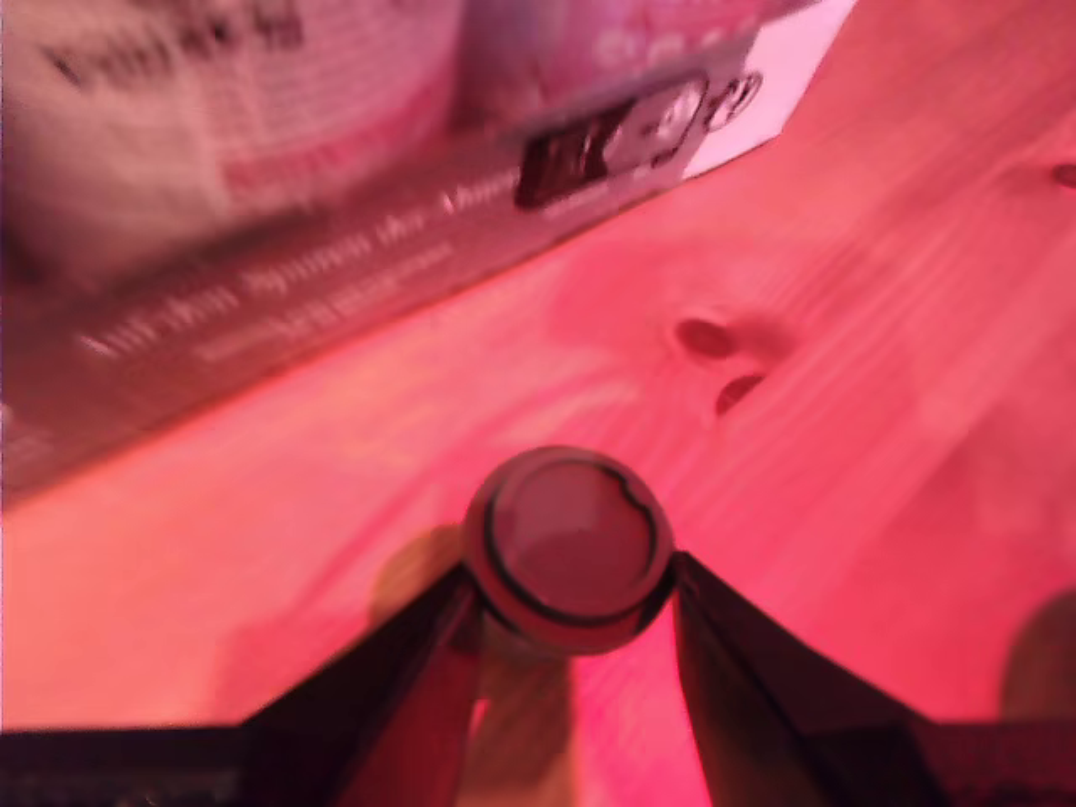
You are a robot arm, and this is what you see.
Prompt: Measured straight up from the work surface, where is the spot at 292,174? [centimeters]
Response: 6.1 centimetres.

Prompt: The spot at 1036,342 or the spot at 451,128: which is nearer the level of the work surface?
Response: The spot at 1036,342.

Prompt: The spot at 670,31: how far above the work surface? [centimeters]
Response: 5.8 centimetres.

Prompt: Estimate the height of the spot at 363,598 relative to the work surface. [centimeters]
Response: 0.0 centimetres.

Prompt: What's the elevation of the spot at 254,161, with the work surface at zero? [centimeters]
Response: 6.5 centimetres.

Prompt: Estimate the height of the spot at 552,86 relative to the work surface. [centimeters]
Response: 5.3 centimetres.

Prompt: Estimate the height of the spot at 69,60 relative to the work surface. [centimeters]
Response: 8.6 centimetres.

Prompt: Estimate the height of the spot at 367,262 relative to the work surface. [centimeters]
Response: 3.1 centimetres.

